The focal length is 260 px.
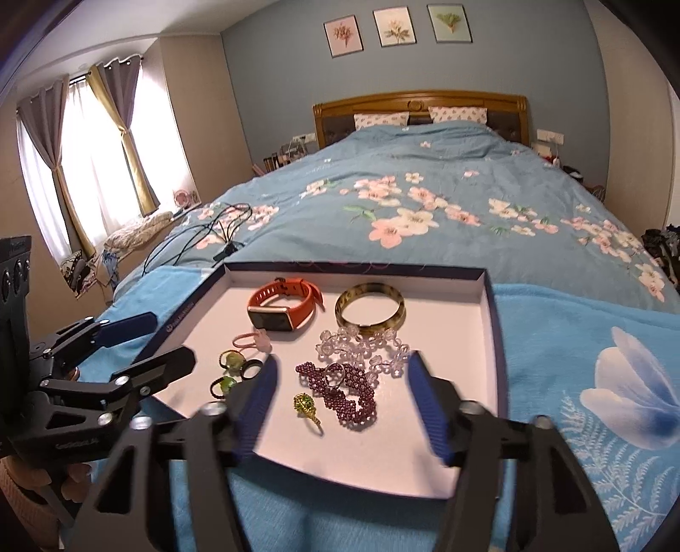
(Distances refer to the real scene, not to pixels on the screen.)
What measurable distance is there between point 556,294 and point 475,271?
0.308 feet

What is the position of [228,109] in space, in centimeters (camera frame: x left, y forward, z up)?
(119.8, 205.4, 195.9)

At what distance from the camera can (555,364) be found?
0.477ft

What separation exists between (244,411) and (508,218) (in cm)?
69.2

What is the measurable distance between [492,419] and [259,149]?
119.60 inches

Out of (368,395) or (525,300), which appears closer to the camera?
(368,395)

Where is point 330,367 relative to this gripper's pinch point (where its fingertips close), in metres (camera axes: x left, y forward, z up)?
(0.010, 0.060, -0.018)

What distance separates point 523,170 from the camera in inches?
33.43

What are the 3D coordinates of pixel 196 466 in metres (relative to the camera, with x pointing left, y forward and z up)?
(0.035, 0.046, -0.042)

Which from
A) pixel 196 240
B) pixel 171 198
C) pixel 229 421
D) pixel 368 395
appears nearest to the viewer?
pixel 229 421

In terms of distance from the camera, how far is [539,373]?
0.479 feet

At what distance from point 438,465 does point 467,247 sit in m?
0.372

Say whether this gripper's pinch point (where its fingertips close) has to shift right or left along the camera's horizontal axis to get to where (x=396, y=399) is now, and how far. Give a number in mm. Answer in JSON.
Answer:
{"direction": "right", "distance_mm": 36}

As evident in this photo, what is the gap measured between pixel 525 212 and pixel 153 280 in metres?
0.894

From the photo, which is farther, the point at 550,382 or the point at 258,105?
the point at 258,105

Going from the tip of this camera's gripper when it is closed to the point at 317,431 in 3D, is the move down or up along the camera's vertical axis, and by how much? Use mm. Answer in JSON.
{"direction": "down", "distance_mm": 53}

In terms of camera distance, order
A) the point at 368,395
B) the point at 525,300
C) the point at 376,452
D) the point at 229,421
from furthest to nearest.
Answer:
the point at 525,300, the point at 368,395, the point at 376,452, the point at 229,421

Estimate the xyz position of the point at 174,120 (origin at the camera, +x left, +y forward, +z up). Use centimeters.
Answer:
(149.2, 159.1, 155.8)

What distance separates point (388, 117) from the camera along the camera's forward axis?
162.8 centimetres

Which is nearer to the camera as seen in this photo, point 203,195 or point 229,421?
point 229,421

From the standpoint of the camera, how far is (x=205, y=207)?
109.8 centimetres

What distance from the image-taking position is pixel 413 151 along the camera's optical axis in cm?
115.6

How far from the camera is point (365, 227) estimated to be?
480mm

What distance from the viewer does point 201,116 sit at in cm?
182.1

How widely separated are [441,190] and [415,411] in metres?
0.710

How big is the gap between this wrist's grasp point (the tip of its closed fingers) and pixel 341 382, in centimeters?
5.4

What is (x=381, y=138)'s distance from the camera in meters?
1.546
